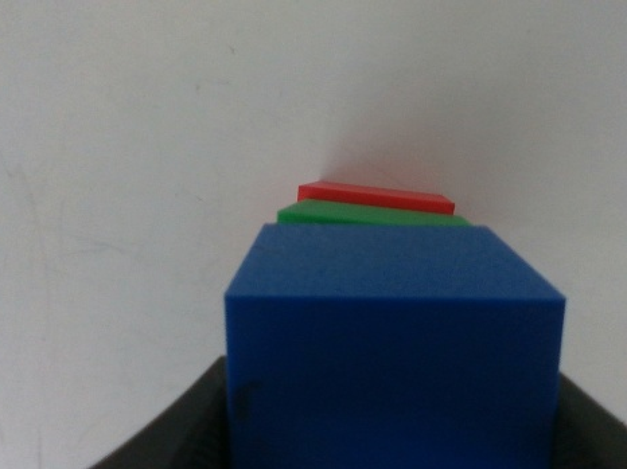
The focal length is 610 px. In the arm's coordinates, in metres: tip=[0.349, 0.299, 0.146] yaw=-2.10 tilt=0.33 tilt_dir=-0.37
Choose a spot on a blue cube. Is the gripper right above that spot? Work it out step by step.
Blue cube: pixel (390, 351)
Where the gripper would land: (375, 408)
Offset right in the picture ≈ 0.003 m
Offset up in the picture ≈ 0.018 m
Picture right, in the arm's axes = (cos(yaw), sin(yaw)) = (cos(-2.10), sin(-2.10)) = (-0.505, -0.863)
Picture up, in the arm's axes = (-sin(yaw), cos(yaw)) = (0.863, -0.505)
Move = offset right * picture right + offset up * picture up = 0.003 * (-0.505, -0.863) + 0.018 * (0.863, -0.505) = (0.014, -0.012) m
Goal = tip + move = (0.349, 0.299) + (0.014, -0.012) = (0.363, 0.287) m
Distance to move = sqrt(0.014^2 + (-0.012)^2) = 0.018 m
Lined up (within 0.02 m)? 0.018 < 0.02, so yes
